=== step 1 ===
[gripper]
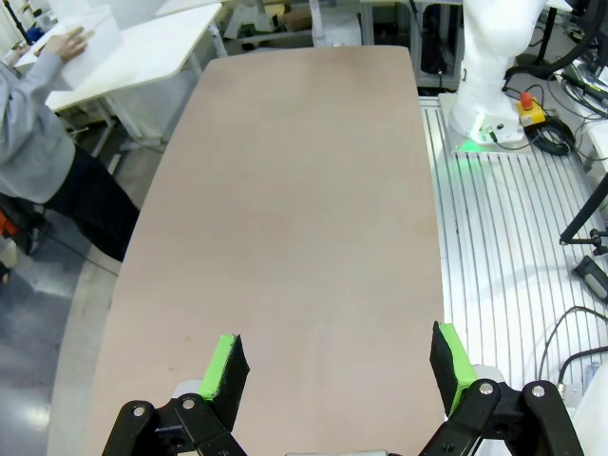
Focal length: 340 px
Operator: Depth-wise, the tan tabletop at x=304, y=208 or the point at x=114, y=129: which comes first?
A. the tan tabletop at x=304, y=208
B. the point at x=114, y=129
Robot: A
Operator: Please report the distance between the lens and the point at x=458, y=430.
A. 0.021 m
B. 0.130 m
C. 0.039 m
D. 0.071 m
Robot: D
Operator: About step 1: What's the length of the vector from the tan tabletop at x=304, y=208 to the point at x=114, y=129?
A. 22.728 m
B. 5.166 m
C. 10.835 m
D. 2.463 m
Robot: D
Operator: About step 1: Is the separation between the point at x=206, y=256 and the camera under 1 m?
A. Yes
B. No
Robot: A
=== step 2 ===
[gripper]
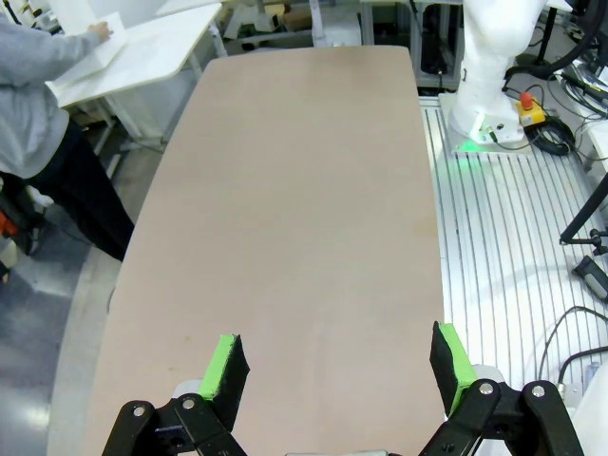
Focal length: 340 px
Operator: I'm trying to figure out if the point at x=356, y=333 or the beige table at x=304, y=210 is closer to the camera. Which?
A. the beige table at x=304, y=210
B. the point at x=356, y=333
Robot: B
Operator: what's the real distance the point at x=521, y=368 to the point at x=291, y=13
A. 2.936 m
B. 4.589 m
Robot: A
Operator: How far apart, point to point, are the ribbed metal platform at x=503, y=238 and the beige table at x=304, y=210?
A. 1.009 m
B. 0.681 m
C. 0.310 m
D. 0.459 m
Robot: D
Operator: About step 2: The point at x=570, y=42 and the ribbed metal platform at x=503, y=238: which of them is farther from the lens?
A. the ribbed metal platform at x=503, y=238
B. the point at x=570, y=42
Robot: B
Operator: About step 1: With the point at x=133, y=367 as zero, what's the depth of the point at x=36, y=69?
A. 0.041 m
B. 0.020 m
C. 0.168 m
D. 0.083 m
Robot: D
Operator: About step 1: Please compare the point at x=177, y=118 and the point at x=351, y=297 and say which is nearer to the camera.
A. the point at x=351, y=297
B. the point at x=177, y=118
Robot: A
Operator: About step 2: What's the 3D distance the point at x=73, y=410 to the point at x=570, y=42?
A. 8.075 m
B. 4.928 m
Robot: B
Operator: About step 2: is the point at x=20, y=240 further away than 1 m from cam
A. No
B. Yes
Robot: B
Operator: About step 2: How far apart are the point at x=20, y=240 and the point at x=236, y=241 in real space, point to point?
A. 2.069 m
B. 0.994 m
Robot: A
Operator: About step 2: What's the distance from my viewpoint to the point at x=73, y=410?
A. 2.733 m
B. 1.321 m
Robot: B
